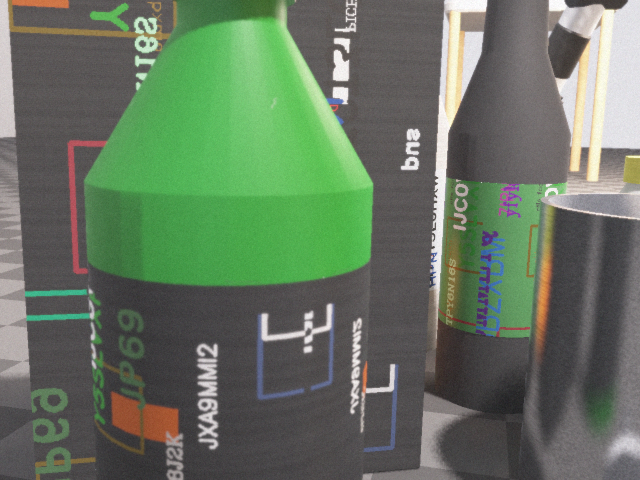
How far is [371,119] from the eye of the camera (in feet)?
0.807

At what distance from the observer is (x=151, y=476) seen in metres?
0.144

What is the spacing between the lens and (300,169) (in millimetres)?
138

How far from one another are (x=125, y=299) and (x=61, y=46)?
0.119 metres

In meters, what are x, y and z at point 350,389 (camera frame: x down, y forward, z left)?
(0.035, 0.156, -0.007)

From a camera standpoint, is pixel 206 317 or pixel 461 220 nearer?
pixel 206 317

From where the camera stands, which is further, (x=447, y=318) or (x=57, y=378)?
(x=447, y=318)

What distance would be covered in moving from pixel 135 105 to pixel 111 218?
0.088ft

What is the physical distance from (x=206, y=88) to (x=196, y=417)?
6.9cm

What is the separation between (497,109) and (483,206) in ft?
0.151

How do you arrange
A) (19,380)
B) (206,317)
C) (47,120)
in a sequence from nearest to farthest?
(206,317)
(47,120)
(19,380)

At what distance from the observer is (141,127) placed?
0.464 feet

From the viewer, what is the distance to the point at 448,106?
1797mm

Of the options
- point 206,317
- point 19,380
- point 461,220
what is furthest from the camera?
point 19,380

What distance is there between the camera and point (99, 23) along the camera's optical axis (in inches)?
8.69

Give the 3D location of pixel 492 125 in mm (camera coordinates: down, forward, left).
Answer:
(-54, 311, -81)

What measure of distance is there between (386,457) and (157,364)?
0.160 meters

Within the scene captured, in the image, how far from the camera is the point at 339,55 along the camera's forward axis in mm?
239

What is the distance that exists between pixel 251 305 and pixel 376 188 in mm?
125

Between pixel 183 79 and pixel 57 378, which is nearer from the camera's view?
pixel 183 79

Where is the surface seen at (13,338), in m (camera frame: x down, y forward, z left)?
(0.063, 0.427, 0.197)

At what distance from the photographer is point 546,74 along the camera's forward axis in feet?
1.035

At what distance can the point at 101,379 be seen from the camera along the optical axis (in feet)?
0.496
